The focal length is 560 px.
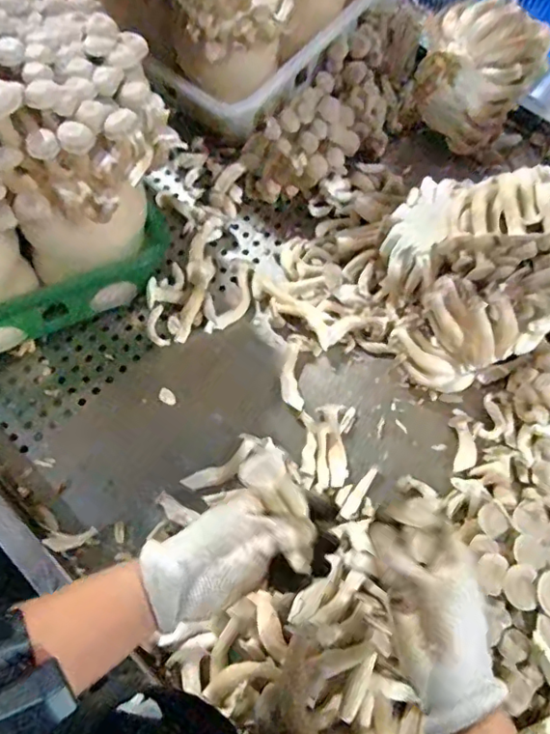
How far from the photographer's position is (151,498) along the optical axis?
59.6cm

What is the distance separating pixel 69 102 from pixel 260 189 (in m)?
0.347

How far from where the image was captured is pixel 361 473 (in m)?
0.594

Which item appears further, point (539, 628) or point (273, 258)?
point (273, 258)

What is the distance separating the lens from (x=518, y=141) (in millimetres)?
810

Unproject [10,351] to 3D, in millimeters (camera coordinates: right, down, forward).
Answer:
(-316, -18, 677)

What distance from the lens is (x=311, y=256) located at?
72.0 centimetres

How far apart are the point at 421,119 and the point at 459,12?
0.134 meters

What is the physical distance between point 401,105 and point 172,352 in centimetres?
50.4

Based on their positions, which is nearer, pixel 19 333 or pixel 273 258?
pixel 19 333

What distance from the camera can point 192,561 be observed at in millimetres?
366

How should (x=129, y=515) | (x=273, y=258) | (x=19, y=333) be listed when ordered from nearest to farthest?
(x=129, y=515), (x=19, y=333), (x=273, y=258)

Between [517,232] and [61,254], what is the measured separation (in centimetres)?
48.0

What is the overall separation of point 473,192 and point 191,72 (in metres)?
0.421

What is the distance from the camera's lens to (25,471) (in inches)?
24.14

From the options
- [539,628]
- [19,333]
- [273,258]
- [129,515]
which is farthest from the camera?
[273,258]

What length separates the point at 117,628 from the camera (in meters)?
0.361

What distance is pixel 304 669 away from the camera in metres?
0.454

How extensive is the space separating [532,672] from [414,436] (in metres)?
0.254

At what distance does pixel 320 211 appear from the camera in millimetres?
760

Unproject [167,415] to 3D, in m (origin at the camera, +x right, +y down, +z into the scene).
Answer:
(-0.124, 0.057, 0.646)

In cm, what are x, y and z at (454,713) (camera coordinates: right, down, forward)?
(10.4, 19.9, 30.7)
